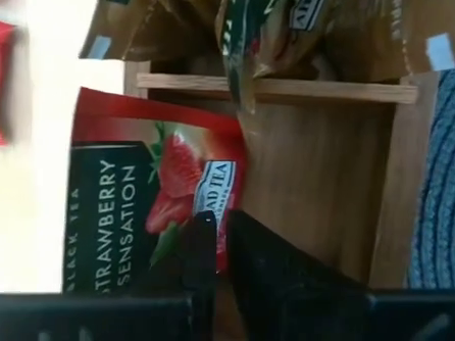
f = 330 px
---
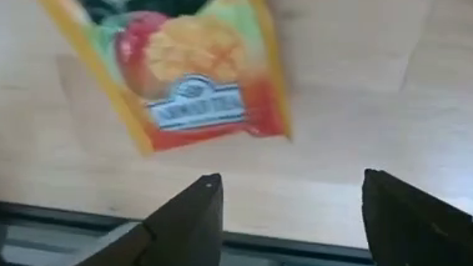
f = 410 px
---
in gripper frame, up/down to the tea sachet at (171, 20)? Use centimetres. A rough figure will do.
4 up

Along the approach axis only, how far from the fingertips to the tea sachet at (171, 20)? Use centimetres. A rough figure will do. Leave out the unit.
2

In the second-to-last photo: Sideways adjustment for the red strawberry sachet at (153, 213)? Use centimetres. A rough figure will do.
2 left

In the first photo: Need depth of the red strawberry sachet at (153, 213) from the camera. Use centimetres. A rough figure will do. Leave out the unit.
9

